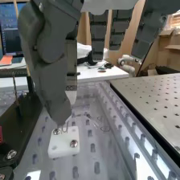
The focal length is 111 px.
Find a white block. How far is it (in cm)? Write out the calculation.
Pixel: (60, 150)
Opposite edges: (49, 141), (79, 138)
Span in pixels = sqrt((79 - 49)**2 + (141 - 138)**2) = 30 px
True span ~ 3.9 cm
Distance from the camera = focal length * true span / span in pixels = 111 * 3.9 / 30 = 14.4 cm
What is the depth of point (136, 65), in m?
2.85
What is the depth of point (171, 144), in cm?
14.5
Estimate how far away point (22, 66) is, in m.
1.03
